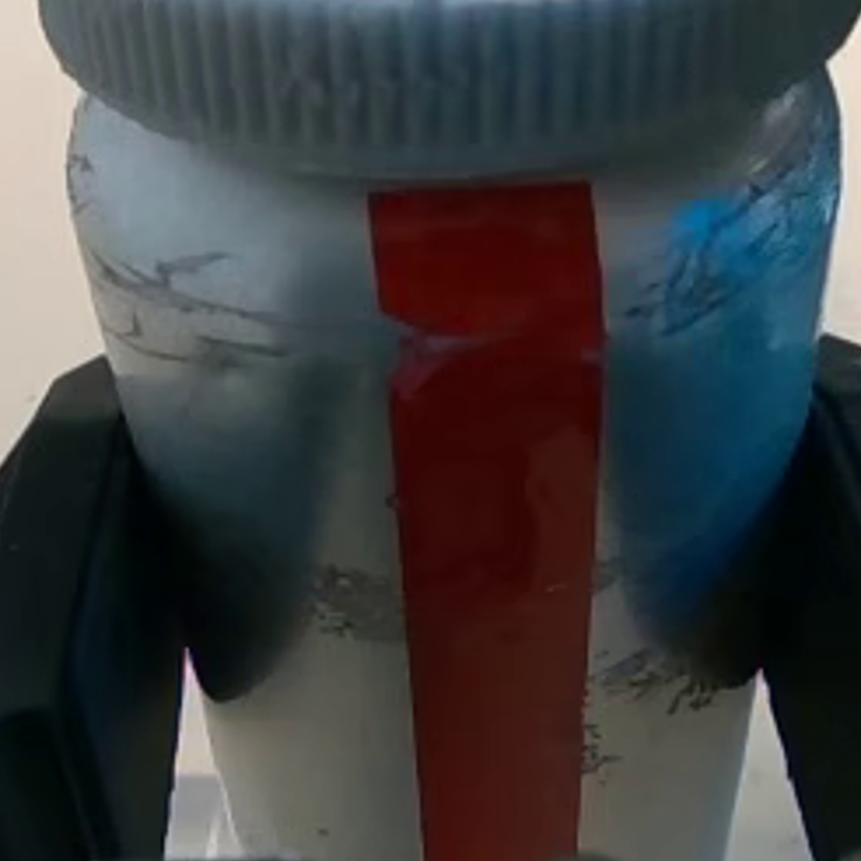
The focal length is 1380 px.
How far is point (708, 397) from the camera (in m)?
0.096
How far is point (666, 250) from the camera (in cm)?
9.0
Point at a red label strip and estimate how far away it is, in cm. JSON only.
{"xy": [491, 526], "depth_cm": 9.8}
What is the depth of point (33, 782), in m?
0.090
